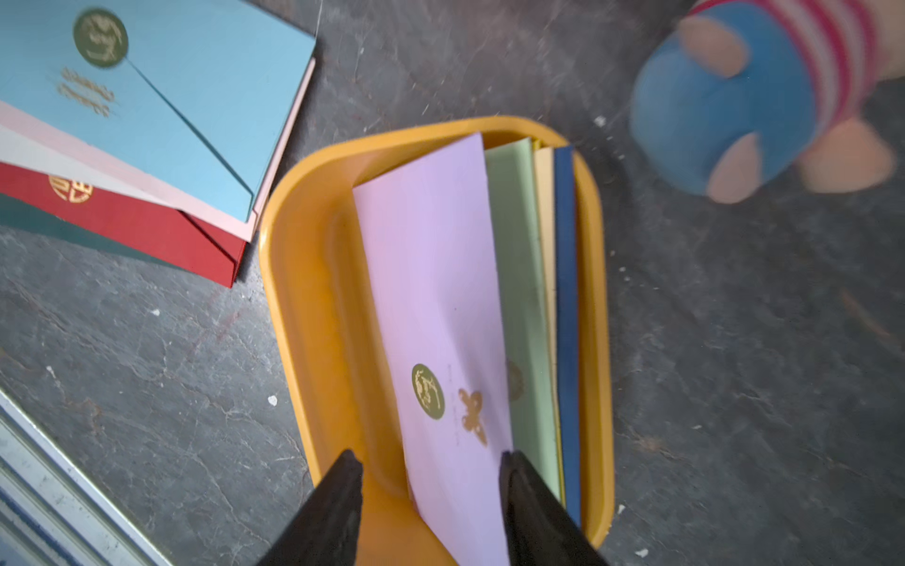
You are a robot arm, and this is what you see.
To reach the storage box at column 325, row 181, the hand has to go left.
The green envelope at column 510, row 160 is at a depth of 14 cm.
Aligning the claw with the green envelope at column 510, row 160 in the tool frame takes 3 cm to the right and 7 cm up.
The forward distance from the fingertips along the gripper's pointing direction to the storage box at column 325, row 181 is 10 cm.
